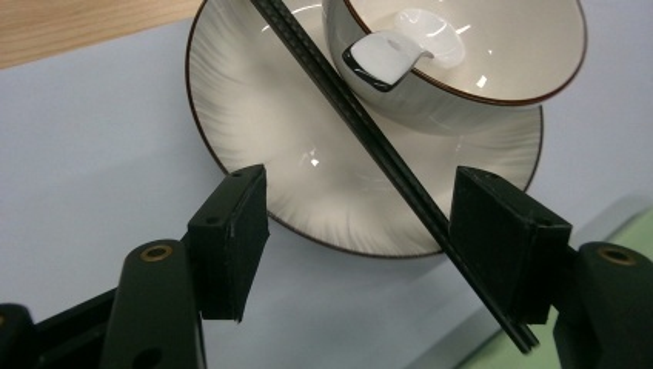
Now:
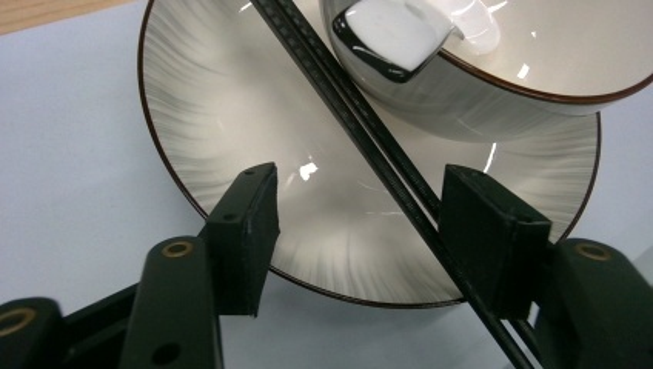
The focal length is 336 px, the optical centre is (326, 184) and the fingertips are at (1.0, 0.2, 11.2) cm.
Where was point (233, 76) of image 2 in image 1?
[253, 84]
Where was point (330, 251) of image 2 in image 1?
[334, 220]
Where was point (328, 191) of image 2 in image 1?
[331, 174]
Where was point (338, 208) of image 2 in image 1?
[339, 187]
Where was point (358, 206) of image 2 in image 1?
[355, 186]
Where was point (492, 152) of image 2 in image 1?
[458, 144]
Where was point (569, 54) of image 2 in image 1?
[517, 66]
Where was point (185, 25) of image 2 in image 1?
[217, 46]
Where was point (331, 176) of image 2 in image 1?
[333, 163]
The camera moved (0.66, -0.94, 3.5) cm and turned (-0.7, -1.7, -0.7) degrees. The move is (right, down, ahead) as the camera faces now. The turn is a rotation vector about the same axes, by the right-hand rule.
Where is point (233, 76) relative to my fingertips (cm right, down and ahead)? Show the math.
In image 1: (253, 84)
Lens distortion: small
Without the rotation = (253, 84) rotated by (0.7, 1.7, 0.7) degrees = (264, 79)
Parallax in x = 264 - 233 = 31 px
Pixels from centre = 264 - 326 = -62 px
Depth = (focal length · move right - pixels from centre · move ahead) / parallax = (336 · 0.66 - (-62) · 3.5) / 31 = (221.76 - (-217)) / 31 = 438.76 / 31 = 14.2 cm
Right of the camera = (x - centre x) · depth / focal length = (233 - 326) · 14.2 / 336 = -3.9 cm
Down from the camera = (y - centre y) · depth / focal length = (76 - 184) · 14.2 / 336 = -4.6 cm
From the fingertips = (right, down, depth) - fingertips = (-3.9, -4.6, 14.2) - (1.0, 0.2, 11.2) = (-4.9, -4.8, 3.0) cm
If I closed now, would that point be between the fingertips? no
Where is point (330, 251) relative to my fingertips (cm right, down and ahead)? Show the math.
In image 1: (334, 220)
Lens distortion: small
Without the rotation = (334, 220) rotated by (0.7, 1.7, 0.7) degrees = (344, 216)
Parallax in y = 216 - 251 = -35 px
Pixels from centre = 216 - 184 = 32 px
Depth = (focal length · move down - pixels from centre · move ahead) / parallax = (336 · (-0.94) - 32 · 3.5) / (-35) = (-315.84 - 112) / (-35) = -427.84 / (-35) = 12.2 cm
Right of the camera = (x - centre x) · depth / focal length = (330 - 326) · 12.2 / 336 = 0.1 cm
Down from the camera = (y - centre y) · depth / focal length = (251 - 184) · 12.2 / 336 = 2.4 cm
From the fingertips = (right, down, depth) - fingertips = (0.1, 2.4, 12.2) - (1.0, 0.2, 11.2) = (-0.9, 2.2, 1.0) cm
If I closed now, would that point be between the fingertips? no
